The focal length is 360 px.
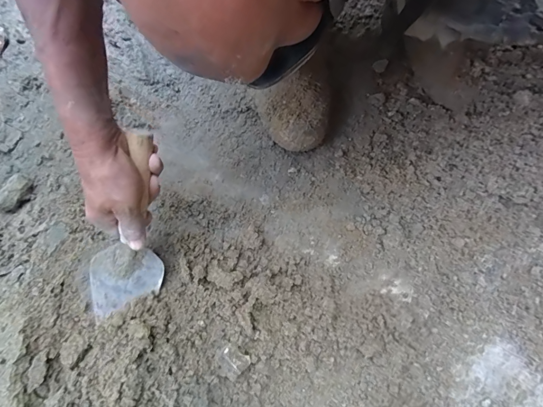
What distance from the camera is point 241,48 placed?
0.19 meters

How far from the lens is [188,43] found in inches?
7.33

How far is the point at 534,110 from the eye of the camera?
462 mm

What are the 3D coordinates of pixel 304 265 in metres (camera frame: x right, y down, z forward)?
(0.047, 0.088, 0.510)

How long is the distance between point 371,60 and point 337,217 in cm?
26.3

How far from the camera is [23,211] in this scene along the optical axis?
1.536 ft

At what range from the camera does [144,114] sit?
21.72 inches

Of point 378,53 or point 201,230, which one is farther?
point 378,53

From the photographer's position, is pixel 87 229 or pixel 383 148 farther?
pixel 383 148

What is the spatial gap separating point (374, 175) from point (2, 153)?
0.54m

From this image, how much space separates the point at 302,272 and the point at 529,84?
0.40 meters

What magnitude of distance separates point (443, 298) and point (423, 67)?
0.35 m

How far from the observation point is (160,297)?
459 millimetres

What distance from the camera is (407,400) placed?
46.5 centimetres

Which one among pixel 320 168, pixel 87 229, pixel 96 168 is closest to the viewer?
pixel 96 168

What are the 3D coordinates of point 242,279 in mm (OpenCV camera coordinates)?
(-40, 102, 476)

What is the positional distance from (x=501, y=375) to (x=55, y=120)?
0.70 meters

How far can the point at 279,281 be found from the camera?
488 millimetres

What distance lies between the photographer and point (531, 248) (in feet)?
1.60

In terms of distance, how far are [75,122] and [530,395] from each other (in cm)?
61.8

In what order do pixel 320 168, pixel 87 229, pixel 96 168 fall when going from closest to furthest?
pixel 96 168 < pixel 87 229 < pixel 320 168

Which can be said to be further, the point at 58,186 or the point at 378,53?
the point at 378,53

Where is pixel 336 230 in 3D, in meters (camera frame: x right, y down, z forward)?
(0.094, 0.038, 0.521)
